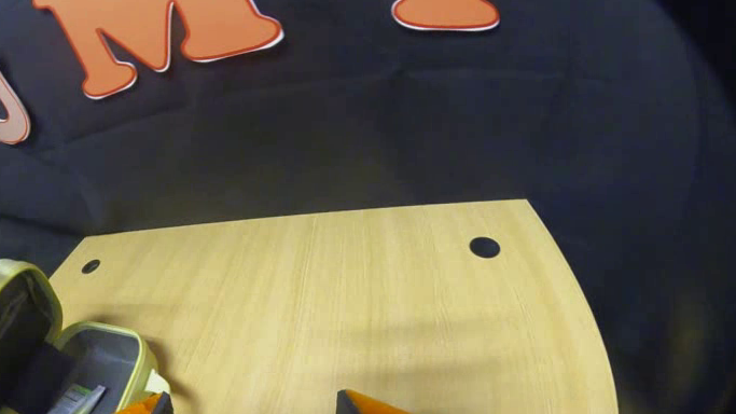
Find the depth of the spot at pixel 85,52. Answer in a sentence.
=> The estimated depth of the spot at pixel 85,52 from the camera is 39.3 centimeters.
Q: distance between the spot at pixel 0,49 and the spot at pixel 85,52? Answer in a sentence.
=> The actual distance between the spot at pixel 0,49 and the spot at pixel 85,52 is close to 23.2 centimeters.
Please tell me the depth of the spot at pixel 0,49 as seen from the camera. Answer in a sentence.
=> The spot at pixel 0,49 sits 31.4 centimeters from the camera.
